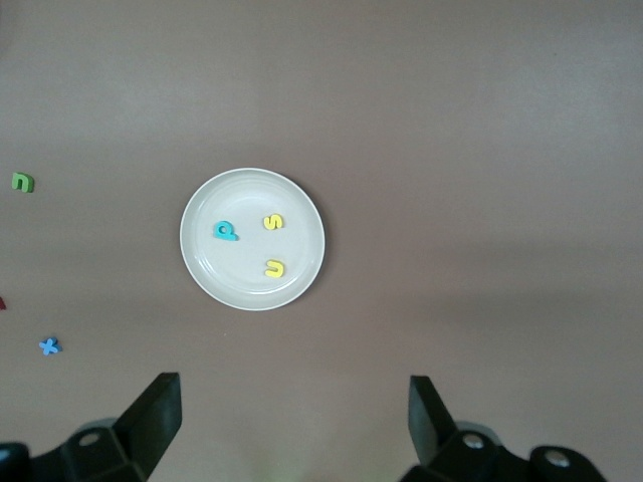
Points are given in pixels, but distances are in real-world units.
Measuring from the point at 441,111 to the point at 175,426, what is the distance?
479 mm

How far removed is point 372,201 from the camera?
533mm

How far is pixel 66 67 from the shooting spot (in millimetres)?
514

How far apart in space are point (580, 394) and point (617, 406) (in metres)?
0.059

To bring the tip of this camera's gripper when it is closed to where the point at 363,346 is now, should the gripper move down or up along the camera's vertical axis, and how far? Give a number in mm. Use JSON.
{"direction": "down", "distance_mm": 97}

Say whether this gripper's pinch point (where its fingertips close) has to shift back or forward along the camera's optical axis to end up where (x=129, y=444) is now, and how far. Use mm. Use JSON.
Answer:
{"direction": "back", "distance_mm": 51}

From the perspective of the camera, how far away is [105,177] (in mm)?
544

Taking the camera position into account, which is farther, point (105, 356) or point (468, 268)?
point (105, 356)

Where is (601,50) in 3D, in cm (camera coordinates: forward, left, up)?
(47.9, -34.5, 23.9)

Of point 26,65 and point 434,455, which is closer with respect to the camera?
point 434,455

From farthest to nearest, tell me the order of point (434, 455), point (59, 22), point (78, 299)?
point (78, 299), point (59, 22), point (434, 455)

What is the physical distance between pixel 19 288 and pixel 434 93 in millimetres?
668

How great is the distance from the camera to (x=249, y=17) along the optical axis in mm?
490

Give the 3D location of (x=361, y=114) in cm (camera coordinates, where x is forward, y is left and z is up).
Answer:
(50.9, -4.9, 16.8)

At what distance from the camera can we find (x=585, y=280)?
543 mm

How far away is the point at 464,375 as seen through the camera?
58.4 centimetres

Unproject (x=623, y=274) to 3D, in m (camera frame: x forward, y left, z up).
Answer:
(0.539, -0.419, -0.045)

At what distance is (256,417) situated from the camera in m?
0.618

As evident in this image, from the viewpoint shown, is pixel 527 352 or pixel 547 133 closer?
pixel 547 133

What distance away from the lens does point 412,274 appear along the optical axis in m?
0.554

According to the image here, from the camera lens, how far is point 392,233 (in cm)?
54.2

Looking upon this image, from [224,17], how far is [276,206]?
24.9 cm

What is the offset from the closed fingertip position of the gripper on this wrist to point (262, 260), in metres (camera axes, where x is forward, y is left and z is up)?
(0.390, 0.076, 0.034)

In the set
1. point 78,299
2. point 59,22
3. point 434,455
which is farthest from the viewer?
point 78,299

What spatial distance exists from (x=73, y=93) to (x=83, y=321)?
1.097 feet

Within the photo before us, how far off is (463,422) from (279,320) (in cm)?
30.5

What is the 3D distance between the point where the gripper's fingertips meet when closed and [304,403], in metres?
0.485
